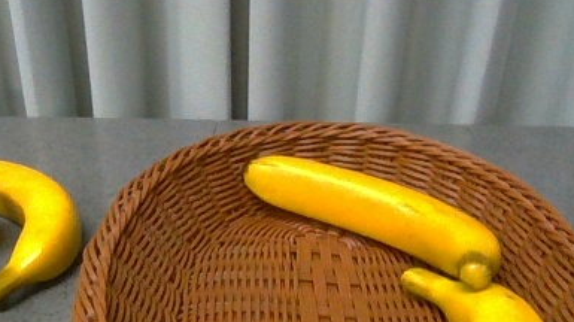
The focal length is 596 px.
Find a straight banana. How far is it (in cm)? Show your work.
Position in the image: (372, 212)
Opposite edges: (253, 159), (500, 262)
Size in pixels = √((500 − 253)² + (262 − 159)²) = 268 px
Real size ≈ 17.1 cm
Distance from the camera = focal length × real size ÷ size in pixels = 596 × 17.1 ÷ 268 = 38.0 cm
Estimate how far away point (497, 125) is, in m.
0.64
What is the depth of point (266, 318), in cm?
33.4
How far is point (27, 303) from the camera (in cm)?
36.4
